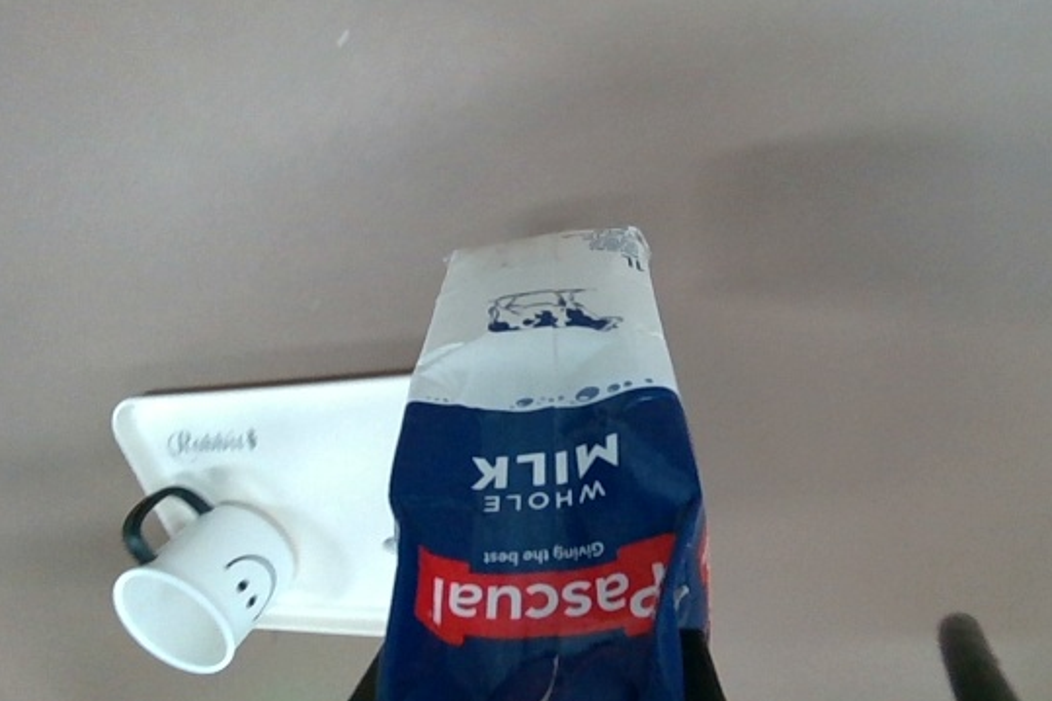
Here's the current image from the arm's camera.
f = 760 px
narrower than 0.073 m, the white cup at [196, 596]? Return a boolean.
False

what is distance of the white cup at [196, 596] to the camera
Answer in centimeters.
Roughly 50.2 cm.

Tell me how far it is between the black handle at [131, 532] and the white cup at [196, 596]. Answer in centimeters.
My estimate is 7.0 cm.

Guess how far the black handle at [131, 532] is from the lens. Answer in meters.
Roughly 0.520 m from the viewpoint.

